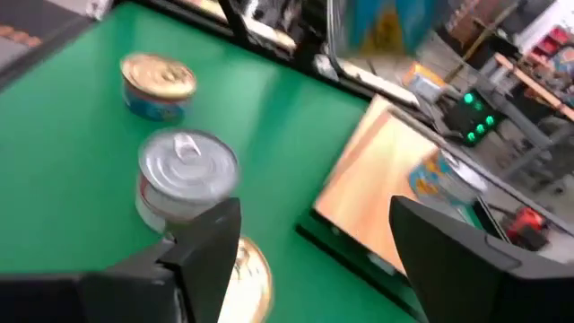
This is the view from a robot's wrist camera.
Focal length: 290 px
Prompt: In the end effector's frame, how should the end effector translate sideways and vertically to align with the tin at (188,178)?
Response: left: 94mm, down: 46mm

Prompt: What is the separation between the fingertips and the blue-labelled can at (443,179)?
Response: roughly 335mm

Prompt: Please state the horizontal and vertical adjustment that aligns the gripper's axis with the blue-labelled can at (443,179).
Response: right: 196mm, down: 102mm

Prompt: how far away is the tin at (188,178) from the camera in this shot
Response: roughly 249mm

